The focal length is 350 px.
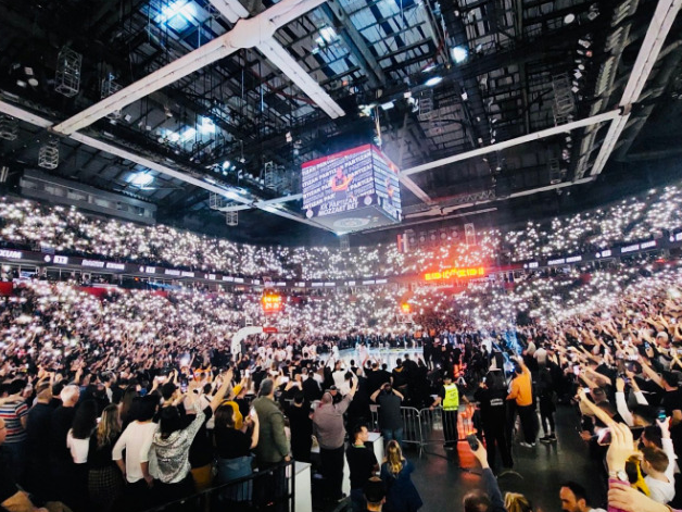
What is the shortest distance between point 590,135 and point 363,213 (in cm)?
603

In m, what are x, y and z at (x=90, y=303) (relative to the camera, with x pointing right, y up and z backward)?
(-9.79, -1.88, -12.87)

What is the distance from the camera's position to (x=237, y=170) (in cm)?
932

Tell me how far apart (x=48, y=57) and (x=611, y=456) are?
10.2 metres

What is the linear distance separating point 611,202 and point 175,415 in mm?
17709

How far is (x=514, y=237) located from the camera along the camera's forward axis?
17.9 metres

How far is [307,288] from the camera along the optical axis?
20.7 m

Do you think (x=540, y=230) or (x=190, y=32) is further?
(x=540, y=230)

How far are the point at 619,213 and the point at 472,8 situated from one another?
12.0m

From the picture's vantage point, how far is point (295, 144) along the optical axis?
8.30 m

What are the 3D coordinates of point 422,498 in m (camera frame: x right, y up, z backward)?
(0.97, -2.93, -4.17)

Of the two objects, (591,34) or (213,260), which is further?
(213,260)

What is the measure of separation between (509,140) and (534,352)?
15.0 feet

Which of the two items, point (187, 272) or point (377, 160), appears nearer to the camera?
point (377, 160)

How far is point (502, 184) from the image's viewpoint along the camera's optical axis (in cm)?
1491

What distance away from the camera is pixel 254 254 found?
19.2m

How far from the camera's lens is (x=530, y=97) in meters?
10.3

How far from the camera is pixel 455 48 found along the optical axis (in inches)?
240

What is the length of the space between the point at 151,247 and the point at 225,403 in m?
12.9

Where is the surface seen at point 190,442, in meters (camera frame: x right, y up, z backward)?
(-1.32, -1.64, -2.90)

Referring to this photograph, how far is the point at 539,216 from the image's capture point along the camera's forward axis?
56.8 feet

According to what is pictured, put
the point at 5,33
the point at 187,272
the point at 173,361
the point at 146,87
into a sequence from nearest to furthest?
1. the point at 146,87
2. the point at 5,33
3. the point at 173,361
4. the point at 187,272

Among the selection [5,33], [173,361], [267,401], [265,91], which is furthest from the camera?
[173,361]
